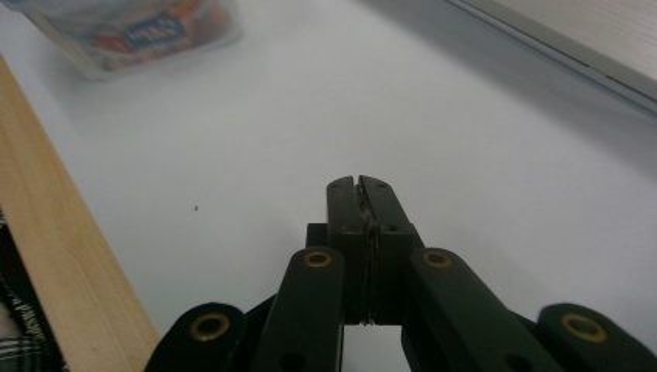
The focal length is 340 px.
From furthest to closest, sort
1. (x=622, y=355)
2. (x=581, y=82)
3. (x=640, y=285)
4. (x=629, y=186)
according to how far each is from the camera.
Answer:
(x=581, y=82) > (x=629, y=186) > (x=640, y=285) > (x=622, y=355)

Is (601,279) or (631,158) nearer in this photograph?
(601,279)

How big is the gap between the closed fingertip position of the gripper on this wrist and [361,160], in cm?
7.4

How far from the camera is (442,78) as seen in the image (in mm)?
205

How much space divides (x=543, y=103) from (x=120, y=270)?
24.5cm

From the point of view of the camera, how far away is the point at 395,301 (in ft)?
0.257

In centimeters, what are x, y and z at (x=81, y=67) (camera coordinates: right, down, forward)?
(-17.3, -8.3, 23.4)

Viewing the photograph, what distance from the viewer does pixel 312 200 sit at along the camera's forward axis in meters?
0.174

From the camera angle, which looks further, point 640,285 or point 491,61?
point 491,61

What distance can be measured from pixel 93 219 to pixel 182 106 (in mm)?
82

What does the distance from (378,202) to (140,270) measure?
0.132m

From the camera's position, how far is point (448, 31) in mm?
223

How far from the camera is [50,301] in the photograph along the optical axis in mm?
170

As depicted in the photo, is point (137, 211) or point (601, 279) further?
point (137, 211)

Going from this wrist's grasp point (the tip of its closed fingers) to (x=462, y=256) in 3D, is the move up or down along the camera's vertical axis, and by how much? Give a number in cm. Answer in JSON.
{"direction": "down", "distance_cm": 2.6}

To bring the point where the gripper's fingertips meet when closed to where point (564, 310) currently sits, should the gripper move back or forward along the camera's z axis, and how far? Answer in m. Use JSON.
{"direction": "back", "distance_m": 0.055}

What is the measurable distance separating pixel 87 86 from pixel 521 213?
275mm

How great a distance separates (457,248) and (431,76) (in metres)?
0.108

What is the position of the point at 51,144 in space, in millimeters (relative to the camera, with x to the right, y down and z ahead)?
(-179, -26, 217)

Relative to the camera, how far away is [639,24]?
0.192m

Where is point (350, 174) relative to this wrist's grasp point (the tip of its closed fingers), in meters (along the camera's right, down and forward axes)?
(0.003, -0.012, 0.067)

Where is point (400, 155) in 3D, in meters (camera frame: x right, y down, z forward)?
(0.039, -0.016, 0.182)

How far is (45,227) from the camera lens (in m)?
0.190

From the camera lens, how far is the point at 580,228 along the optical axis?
0.514 ft

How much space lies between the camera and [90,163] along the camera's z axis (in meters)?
0.195

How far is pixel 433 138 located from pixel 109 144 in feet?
0.622

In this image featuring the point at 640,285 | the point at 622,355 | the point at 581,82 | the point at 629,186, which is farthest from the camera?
the point at 581,82
